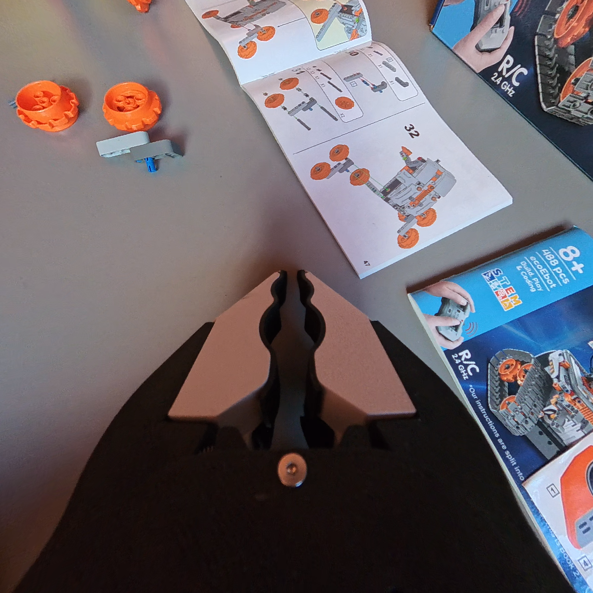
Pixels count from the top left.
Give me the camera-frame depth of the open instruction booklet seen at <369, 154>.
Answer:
It's roughly 18.2 centimeters from the lens.
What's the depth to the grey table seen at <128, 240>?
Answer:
The camera is 16.1 centimeters from the grey table seen at <128, 240>.
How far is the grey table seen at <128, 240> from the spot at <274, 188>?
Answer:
~10.2 centimeters
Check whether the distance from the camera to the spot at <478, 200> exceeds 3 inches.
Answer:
yes
